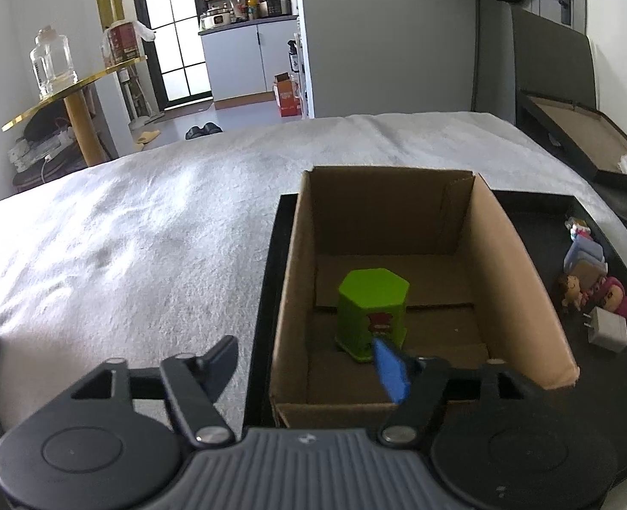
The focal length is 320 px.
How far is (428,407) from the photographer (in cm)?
6.8

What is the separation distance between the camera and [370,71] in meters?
1.302

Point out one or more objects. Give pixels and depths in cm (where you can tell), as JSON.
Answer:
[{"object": "gold side table", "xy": [71, 96]}, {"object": "green hexagonal container", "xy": [372, 310], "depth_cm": 18.7}, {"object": "white charger plug", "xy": [607, 329]}, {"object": "black tray", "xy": [537, 220], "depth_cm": 32.0}, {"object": "white bedspread", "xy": [139, 237], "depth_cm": 36.8}, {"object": "open cardboard box", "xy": [511, 280], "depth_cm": 17.5}]

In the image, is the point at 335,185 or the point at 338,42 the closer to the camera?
the point at 335,185

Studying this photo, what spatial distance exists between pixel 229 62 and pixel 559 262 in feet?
8.440

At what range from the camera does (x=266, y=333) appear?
21.8 centimetres

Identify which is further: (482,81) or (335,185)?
(482,81)

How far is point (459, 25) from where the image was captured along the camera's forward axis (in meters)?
1.131

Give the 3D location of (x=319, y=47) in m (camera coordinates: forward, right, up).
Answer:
(1.214, 0.031, 0.930)

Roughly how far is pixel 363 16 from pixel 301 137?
3.432 ft

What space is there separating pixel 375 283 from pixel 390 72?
1458 mm

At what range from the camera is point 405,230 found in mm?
267

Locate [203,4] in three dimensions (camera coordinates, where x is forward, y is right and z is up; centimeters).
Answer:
(200.9, -93.1, 219.7)

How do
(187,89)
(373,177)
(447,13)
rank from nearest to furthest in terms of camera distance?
(373,177) → (447,13) → (187,89)

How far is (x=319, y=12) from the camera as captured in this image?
1103 millimetres

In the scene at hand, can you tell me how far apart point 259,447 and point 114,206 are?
1.747 ft

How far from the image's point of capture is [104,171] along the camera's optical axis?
1.923ft

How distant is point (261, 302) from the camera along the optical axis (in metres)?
0.235
